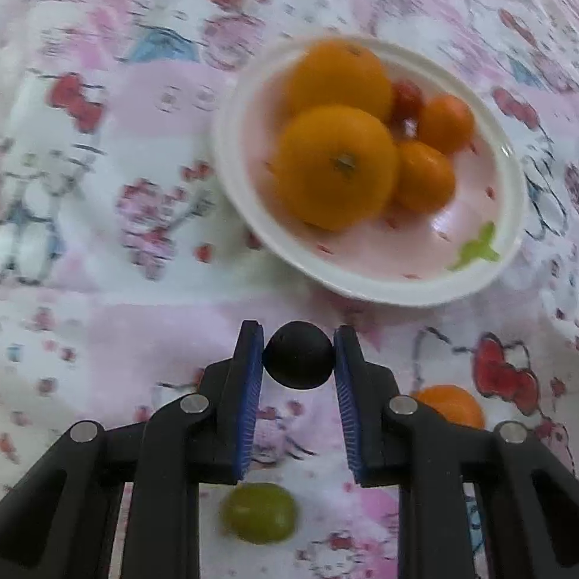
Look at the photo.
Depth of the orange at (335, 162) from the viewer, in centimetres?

15.7 centimetres

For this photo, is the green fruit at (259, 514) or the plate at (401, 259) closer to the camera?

the green fruit

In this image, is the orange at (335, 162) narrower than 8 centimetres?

yes

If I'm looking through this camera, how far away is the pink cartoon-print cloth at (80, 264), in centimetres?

15.7 centimetres

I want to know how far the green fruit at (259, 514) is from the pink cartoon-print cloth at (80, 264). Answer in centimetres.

14.0 centimetres

